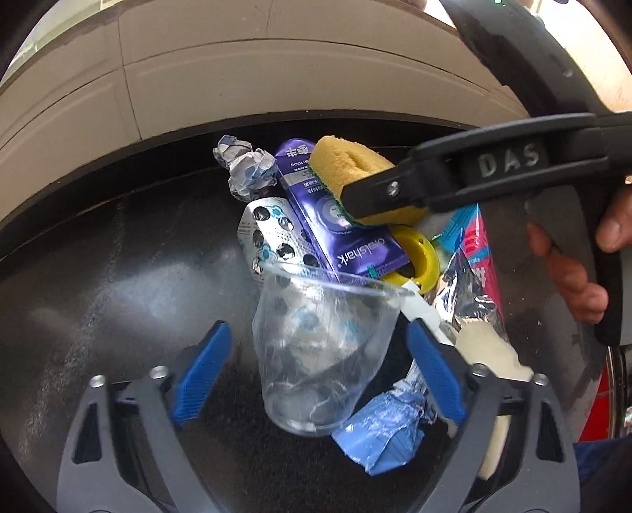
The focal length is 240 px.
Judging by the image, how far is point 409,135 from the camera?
256 millimetres

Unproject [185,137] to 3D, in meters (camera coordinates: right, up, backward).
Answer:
(-0.109, 0.098, -0.161)

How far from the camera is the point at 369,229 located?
0.508ft

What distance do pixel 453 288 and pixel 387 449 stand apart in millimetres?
93

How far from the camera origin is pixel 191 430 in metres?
0.098

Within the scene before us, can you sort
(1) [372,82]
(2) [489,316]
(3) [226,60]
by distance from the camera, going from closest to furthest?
(2) [489,316] < (3) [226,60] < (1) [372,82]

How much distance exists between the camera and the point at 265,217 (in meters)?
0.146

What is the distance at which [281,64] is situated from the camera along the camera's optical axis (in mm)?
151

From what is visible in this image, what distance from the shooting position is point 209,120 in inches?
6.75

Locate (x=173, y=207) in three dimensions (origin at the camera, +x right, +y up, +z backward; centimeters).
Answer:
(-11.7, 4.0, -17.0)

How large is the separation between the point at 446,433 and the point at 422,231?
15.3cm

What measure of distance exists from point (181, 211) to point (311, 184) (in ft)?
0.345

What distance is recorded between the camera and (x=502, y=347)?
0.082 meters

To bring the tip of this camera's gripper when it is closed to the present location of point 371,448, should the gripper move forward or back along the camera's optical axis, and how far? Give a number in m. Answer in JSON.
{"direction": "back", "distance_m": 0.048}

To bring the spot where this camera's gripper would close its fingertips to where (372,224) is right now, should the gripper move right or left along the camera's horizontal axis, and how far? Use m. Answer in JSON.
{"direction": "right", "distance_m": 0.033}

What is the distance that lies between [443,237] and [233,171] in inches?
6.08

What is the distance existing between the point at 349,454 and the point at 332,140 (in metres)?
0.171

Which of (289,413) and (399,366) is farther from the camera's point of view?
(399,366)

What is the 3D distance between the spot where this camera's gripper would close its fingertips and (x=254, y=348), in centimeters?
4.1

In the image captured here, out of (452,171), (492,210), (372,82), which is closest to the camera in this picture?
(452,171)

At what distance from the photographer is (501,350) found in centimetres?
8.1

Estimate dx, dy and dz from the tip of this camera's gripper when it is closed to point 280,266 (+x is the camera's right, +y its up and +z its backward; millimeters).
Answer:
(-20, 29, -1)

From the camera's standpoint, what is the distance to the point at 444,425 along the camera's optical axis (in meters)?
0.119

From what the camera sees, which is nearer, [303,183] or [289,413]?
[289,413]

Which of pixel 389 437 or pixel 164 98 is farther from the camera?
pixel 164 98

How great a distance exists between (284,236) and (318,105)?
0.146 m

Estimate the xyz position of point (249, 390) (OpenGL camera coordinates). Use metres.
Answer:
(-0.038, -0.076, -0.118)
